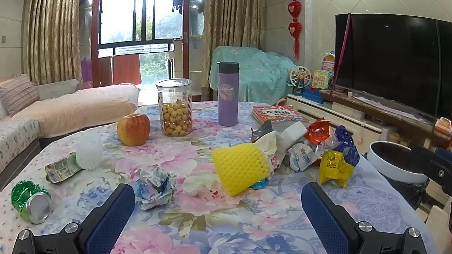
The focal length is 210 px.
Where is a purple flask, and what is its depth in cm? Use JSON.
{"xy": [228, 94], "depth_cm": 58.7}
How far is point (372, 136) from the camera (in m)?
1.153
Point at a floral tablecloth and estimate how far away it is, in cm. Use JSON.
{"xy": [222, 249], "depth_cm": 22.7}
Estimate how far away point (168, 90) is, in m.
0.518
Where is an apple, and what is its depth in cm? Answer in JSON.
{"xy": [133, 128], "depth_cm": 47.3}
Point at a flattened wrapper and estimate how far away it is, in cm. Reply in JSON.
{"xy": [60, 168], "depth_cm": 33.7}
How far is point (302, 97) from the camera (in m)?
1.871
